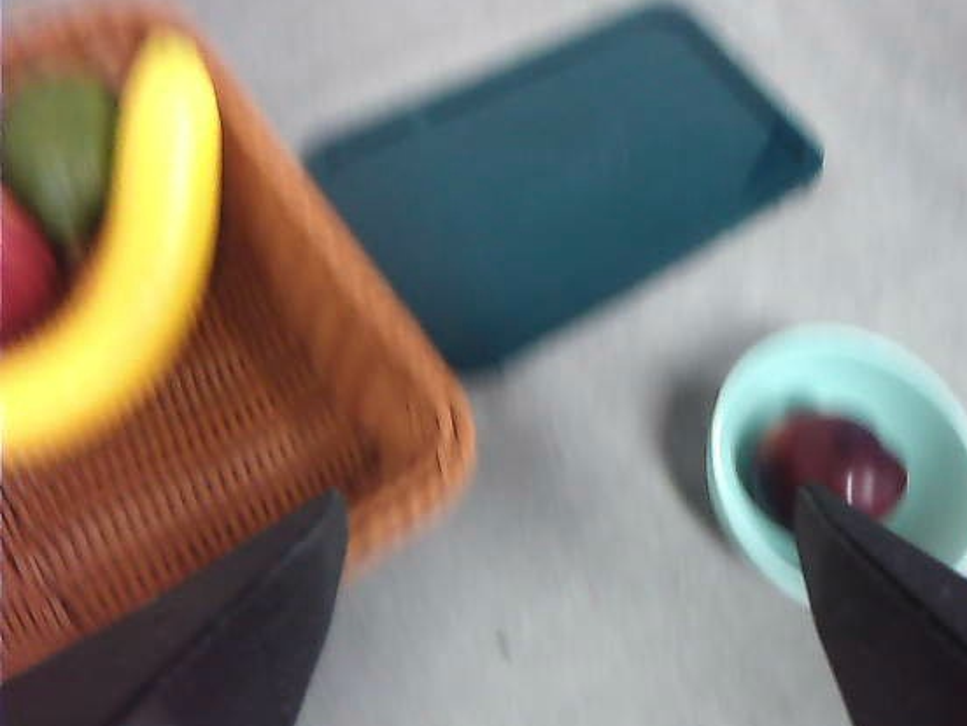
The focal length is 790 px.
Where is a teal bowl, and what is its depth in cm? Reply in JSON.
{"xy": [847, 370], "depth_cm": 37.5}
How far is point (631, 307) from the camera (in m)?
0.415
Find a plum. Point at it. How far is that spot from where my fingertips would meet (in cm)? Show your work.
Where the fingertips would meet: pixel (580, 509), depth ≈ 12.3 cm
Plum: pixel (827, 449), depth ≈ 33.3 cm
Forward = object depth - fingertip depth = 33.3 - 12.3 = 21.0 cm
Right of the fingertips ≈ 10.5 cm
Down from the fingertips ≈ 2.5 cm
Straight-line distance = √(forward² + right² + down²) = √(21.0² + 10.5² + 2.5²) = 23.6 cm
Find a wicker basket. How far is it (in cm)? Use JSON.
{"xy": [305, 386], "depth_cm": 35.9}
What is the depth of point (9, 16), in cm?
42.9
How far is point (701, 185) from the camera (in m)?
0.452
